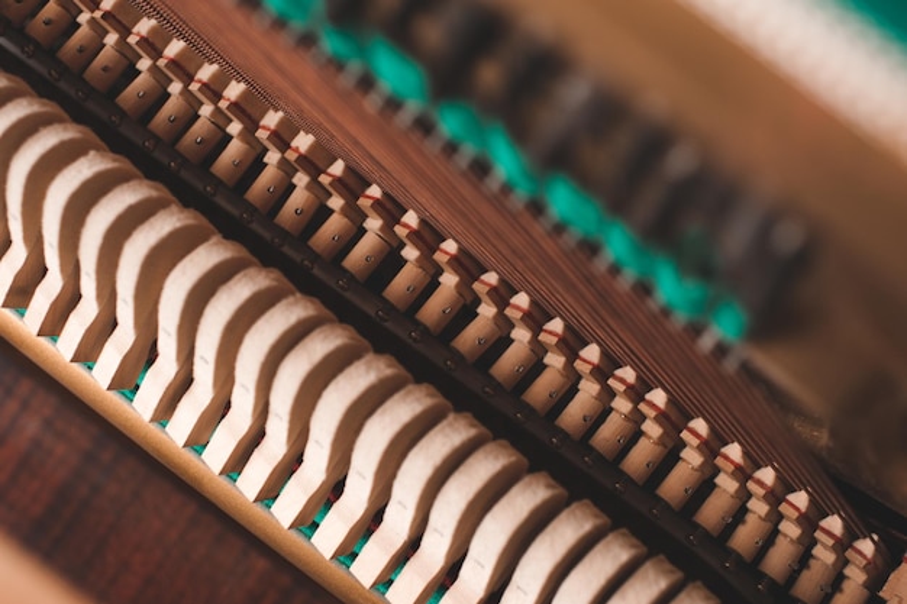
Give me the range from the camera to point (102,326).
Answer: 40.6 centimetres.
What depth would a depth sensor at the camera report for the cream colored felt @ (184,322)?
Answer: 38.7 centimetres.
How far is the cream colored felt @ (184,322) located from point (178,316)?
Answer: 0.3 centimetres.
